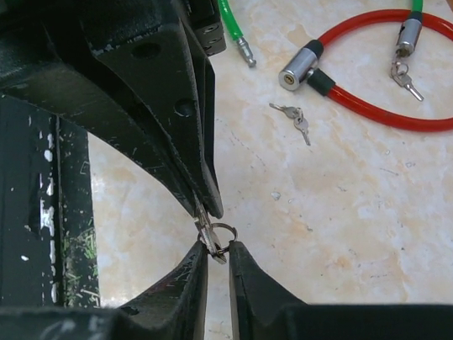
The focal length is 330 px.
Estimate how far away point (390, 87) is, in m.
0.36
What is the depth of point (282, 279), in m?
0.28
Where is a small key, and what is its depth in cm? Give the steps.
Location: (402, 79)
Edge pixels: (397, 74), (423, 99)
Apparent size = sqrt((423 - 397)**2 + (99 - 74)**2) = 36 px
Actual size ~ 4.0 cm
Distance from the camera = focal length * actual size / apparent size = 330 * 4.0 / 36 = 36.7 cm
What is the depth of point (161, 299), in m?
0.08
